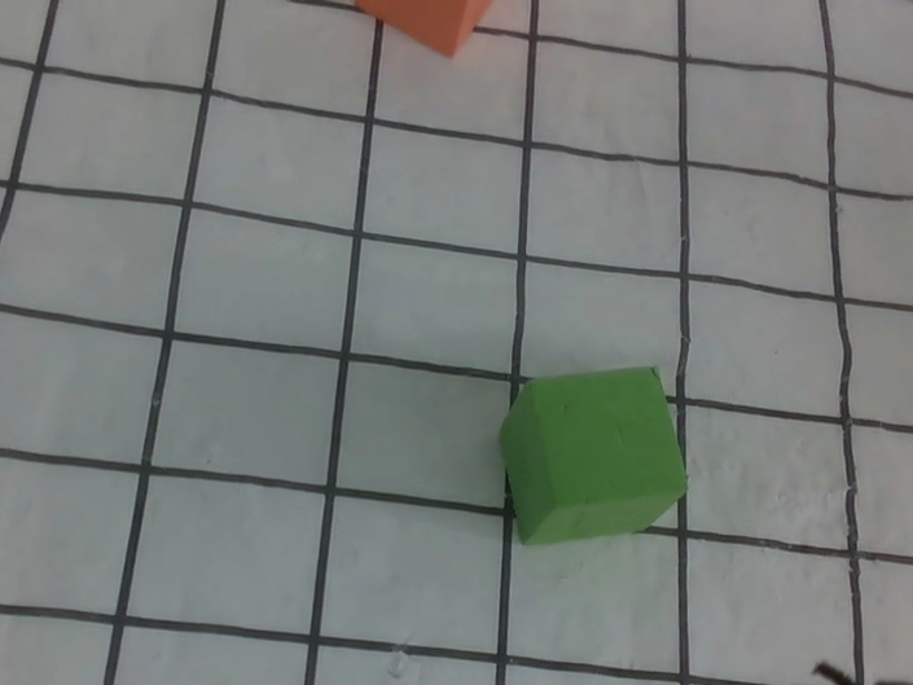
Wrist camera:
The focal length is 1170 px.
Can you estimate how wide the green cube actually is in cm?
The green cube: about 4.5 cm.
